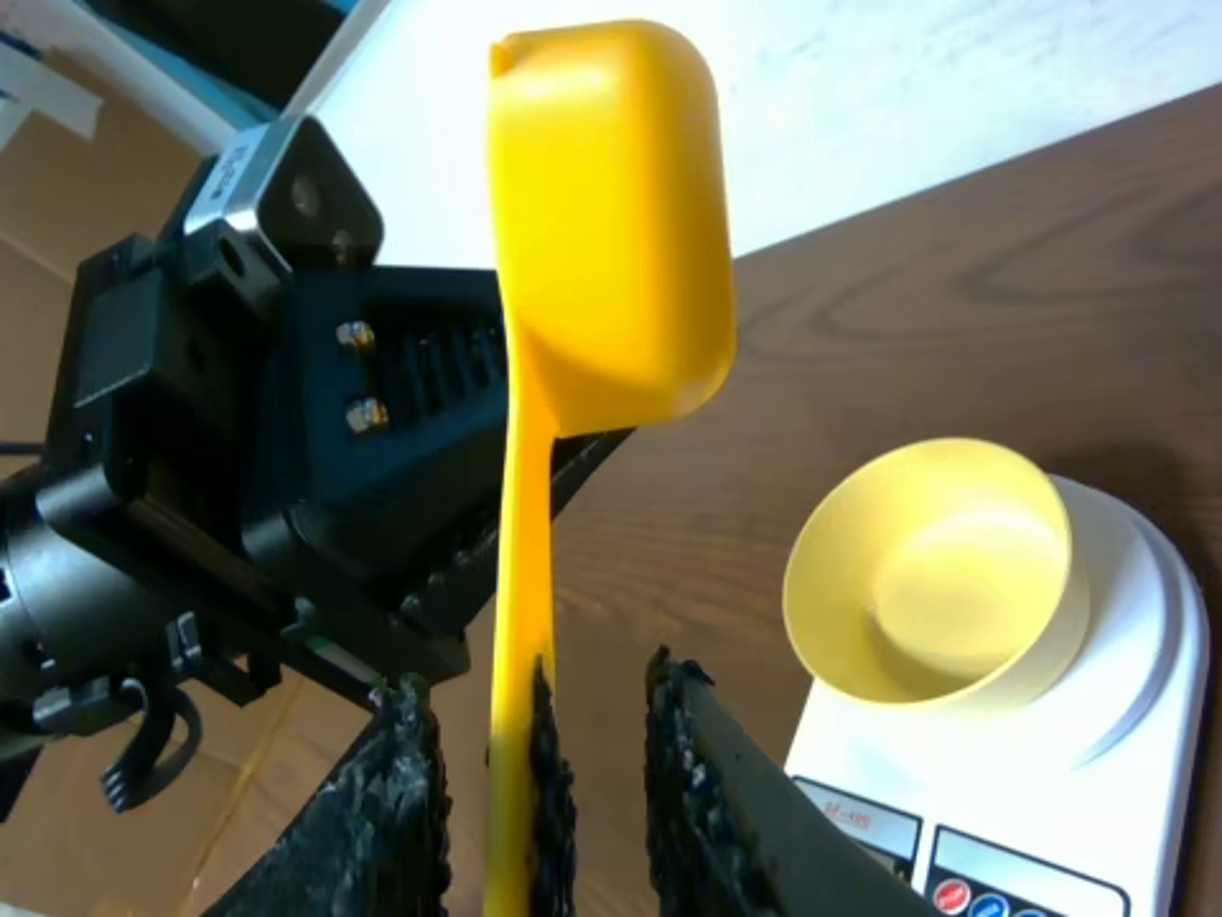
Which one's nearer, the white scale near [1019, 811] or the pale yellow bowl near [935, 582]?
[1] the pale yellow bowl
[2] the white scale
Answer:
[2]
